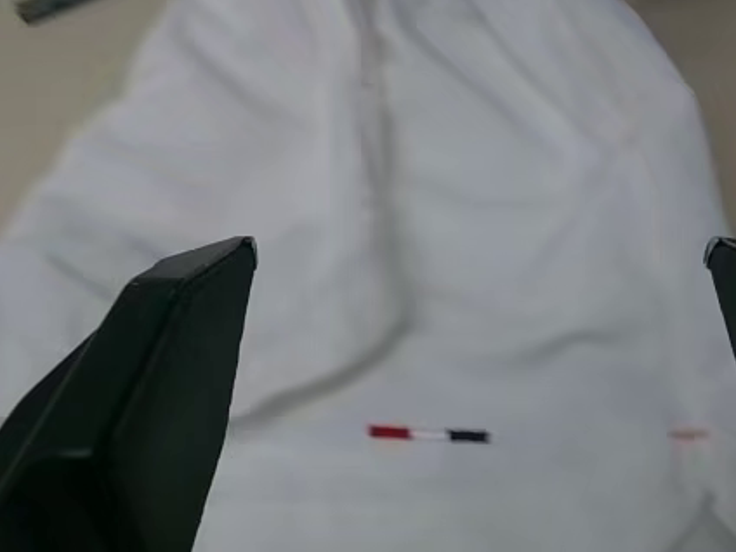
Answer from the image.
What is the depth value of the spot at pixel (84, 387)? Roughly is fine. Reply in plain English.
The range from the camera to the spot at pixel (84, 387) is 7 cm.

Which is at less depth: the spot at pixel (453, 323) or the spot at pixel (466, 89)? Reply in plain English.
When the spot at pixel (453, 323) and the spot at pixel (466, 89) are compared by distance to the camera, the closer is the spot at pixel (453, 323).

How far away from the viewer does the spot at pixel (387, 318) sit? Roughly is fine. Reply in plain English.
The depth of the spot at pixel (387, 318) is 23 cm.

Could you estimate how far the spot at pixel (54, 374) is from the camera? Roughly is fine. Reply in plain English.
The distance between the lens and the spot at pixel (54, 374) is 7 cm.

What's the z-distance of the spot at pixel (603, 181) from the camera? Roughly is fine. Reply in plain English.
The distance between the lens and the spot at pixel (603, 181) is 24 cm.

